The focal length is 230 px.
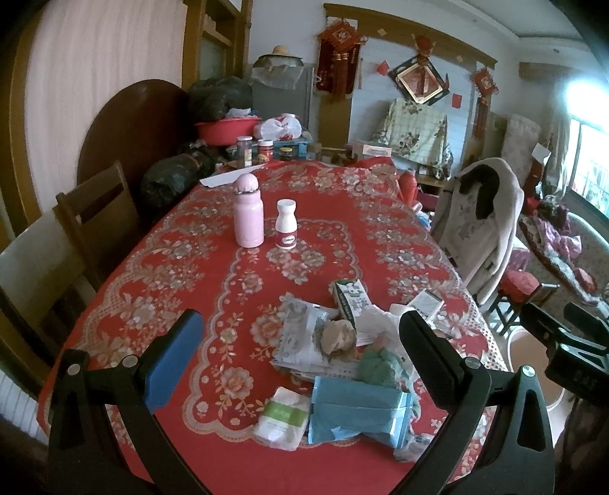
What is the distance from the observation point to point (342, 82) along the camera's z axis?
217.0 centimetres

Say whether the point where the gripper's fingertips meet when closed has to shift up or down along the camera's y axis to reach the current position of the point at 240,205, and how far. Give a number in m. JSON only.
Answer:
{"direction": "up", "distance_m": 0.127}

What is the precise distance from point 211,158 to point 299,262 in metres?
1.043

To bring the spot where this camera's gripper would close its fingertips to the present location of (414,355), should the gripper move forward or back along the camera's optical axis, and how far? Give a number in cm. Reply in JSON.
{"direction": "back", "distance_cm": 4.1}

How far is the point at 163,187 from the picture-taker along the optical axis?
836 mm

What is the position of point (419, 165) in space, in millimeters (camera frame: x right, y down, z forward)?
(1582, -1117, 2723)

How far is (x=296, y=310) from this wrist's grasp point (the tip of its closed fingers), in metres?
0.234

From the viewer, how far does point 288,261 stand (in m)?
0.506

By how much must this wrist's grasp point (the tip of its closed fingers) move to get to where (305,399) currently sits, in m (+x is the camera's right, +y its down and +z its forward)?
(0.005, 0.149, 0.116)

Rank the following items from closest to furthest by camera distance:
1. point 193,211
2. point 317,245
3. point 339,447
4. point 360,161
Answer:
point 339,447
point 317,245
point 193,211
point 360,161

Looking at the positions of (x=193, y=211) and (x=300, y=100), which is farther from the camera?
(x=300, y=100)

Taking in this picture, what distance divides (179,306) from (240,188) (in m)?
0.262

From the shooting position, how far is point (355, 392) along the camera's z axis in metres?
0.232

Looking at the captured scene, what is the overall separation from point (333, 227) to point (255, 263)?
0.827 feet

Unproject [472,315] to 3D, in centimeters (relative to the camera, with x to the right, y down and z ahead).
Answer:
(35.5, 13.7, 37.7)

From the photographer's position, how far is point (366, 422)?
199 mm

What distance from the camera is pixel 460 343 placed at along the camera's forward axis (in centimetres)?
32.6

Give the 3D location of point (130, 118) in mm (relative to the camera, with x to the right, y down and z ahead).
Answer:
(-891, -684, 838)

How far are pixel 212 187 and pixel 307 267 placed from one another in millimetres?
600

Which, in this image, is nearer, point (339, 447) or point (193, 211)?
point (339, 447)

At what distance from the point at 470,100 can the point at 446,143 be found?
2.784 ft

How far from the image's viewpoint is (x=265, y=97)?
1.709 metres

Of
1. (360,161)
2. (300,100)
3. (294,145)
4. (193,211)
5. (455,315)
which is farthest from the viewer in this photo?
(300,100)

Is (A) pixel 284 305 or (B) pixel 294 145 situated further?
(B) pixel 294 145

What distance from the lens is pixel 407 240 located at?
60.9cm

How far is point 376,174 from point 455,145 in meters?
2.700

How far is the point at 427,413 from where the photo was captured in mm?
231
